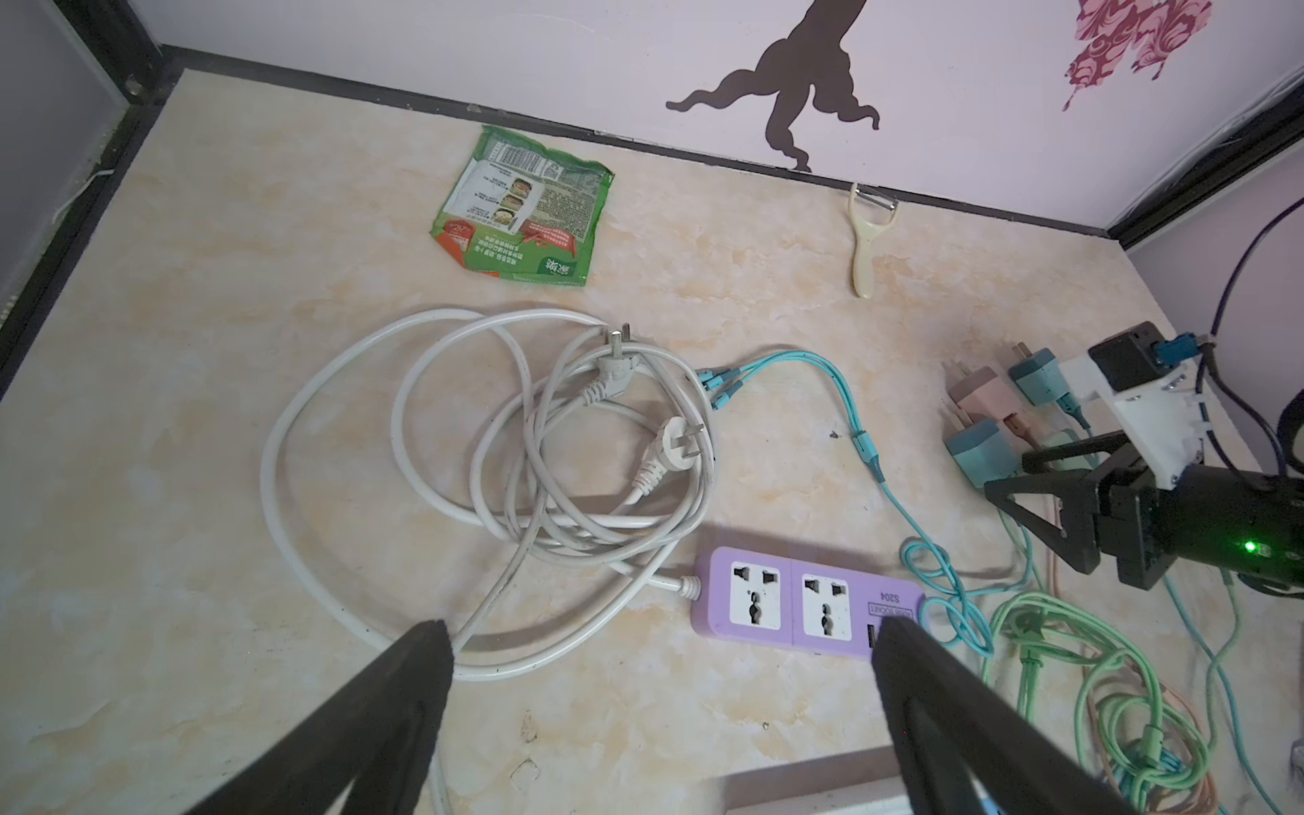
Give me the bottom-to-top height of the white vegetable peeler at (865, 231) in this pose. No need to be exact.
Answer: around 22 mm
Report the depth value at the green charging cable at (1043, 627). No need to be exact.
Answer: around 356 mm
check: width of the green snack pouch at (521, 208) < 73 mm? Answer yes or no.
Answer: no
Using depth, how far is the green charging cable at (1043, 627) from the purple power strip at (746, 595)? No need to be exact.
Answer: around 263 mm
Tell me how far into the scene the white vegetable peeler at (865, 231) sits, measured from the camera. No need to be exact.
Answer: around 502 mm
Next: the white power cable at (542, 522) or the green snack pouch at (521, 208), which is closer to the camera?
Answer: the white power cable
